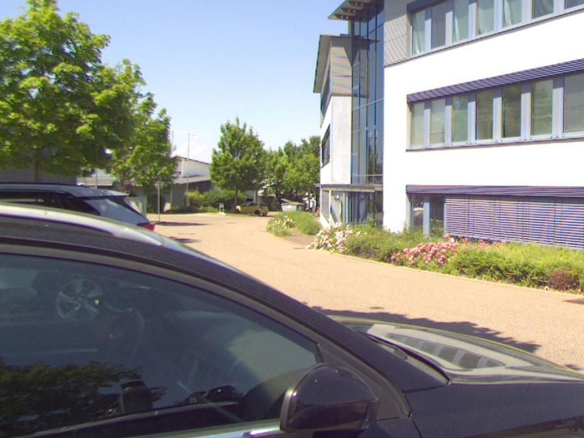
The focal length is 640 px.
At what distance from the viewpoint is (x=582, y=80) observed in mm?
15807

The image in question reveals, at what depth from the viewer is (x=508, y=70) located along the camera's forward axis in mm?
18069

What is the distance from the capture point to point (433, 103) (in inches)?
866

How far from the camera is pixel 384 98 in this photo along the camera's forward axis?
24455 millimetres

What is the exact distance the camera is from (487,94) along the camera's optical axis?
1939cm

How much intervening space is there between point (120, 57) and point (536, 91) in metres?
31.0

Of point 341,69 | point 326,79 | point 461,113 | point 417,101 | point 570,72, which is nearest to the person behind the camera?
point 570,72

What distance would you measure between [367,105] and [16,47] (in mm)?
16013

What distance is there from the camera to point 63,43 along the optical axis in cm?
2446

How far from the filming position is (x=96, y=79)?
1011 inches

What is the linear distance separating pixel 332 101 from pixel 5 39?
1464 centimetres

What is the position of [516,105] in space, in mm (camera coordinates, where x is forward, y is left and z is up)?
(20482, -7494, 3656)

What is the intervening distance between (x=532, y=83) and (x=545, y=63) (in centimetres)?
82

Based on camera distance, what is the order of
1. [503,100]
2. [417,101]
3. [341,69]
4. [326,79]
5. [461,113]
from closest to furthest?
1. [503,100]
2. [461,113]
3. [417,101]
4. [341,69]
5. [326,79]

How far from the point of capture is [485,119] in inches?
789

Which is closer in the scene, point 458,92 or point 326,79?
point 458,92

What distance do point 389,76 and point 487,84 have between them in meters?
5.80

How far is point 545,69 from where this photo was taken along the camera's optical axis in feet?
54.7

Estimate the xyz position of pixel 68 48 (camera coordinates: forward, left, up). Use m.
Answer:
(24.43, 7.75, 5.85)

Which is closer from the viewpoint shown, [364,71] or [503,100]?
[503,100]

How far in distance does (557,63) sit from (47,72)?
57.8ft

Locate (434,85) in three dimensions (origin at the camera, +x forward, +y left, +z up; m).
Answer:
(21.53, -4.92, 4.43)

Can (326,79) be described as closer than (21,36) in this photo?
No
